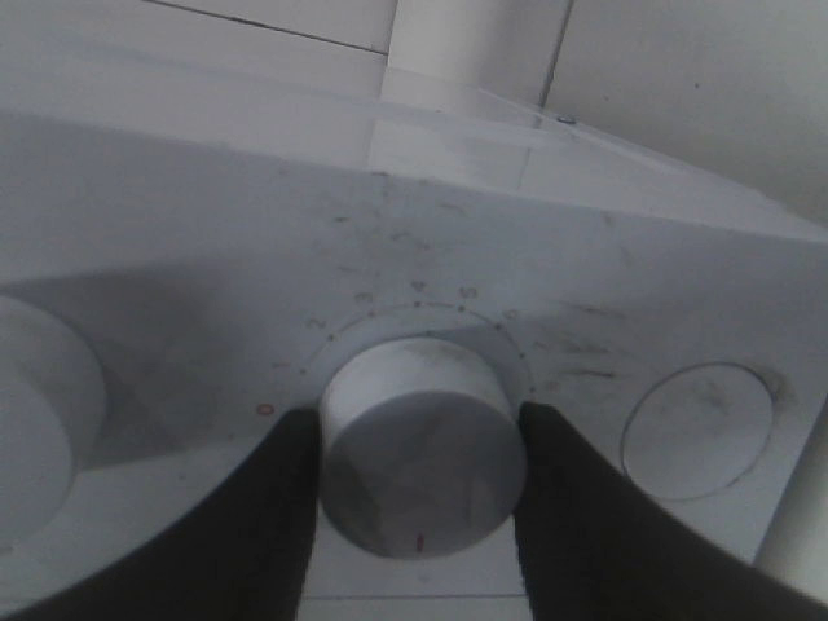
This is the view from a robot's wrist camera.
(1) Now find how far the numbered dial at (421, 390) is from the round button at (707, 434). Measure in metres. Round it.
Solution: 0.07 m
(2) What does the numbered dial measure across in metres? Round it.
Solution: 0.03 m
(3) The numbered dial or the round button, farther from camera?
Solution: the round button
